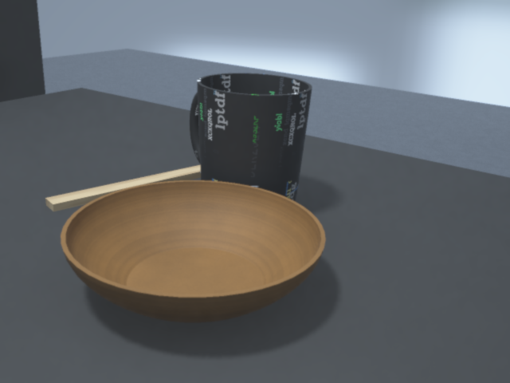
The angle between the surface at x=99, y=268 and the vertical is 49 degrees.
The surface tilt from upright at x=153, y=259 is 88 degrees.
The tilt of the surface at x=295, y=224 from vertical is 31 degrees.
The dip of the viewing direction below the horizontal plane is 22 degrees.
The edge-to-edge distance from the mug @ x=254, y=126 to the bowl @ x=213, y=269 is 9 millimeters.
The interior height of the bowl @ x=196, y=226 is 34 millimeters.
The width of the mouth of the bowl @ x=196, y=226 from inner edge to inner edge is 137 millimeters.
